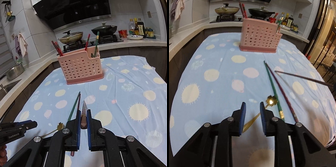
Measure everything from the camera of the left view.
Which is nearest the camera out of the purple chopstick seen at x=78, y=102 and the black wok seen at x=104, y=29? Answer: The purple chopstick
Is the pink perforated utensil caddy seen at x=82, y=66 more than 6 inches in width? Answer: Yes
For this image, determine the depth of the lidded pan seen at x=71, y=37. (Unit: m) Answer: 0.935 metres
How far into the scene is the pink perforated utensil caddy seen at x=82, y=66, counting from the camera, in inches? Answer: 15.6 inches
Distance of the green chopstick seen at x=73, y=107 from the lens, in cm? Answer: 31.8 centimetres
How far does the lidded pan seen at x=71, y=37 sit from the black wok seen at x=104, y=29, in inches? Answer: 15.4 inches
